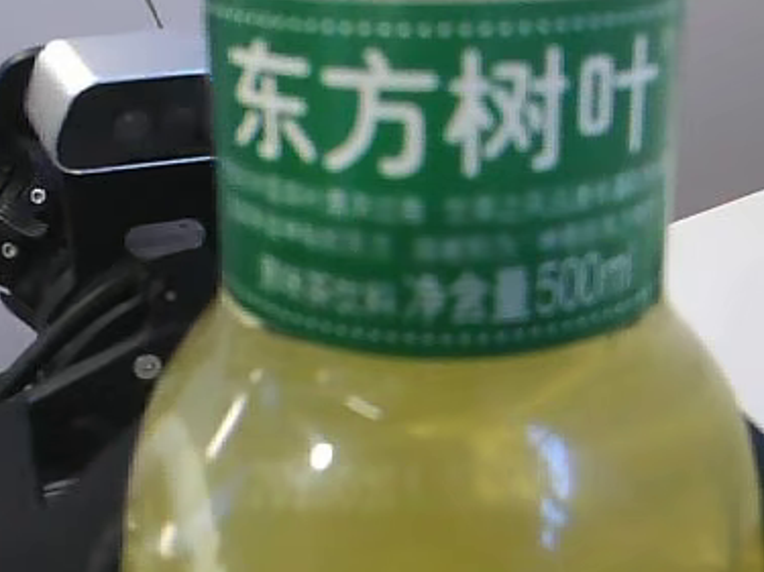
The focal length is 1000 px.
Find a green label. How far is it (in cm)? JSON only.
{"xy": [445, 167], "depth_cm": 7.1}
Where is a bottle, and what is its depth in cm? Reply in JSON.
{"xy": [445, 481], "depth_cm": 7.4}
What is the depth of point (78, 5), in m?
1.066
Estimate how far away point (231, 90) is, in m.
0.076
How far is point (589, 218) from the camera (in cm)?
7.5
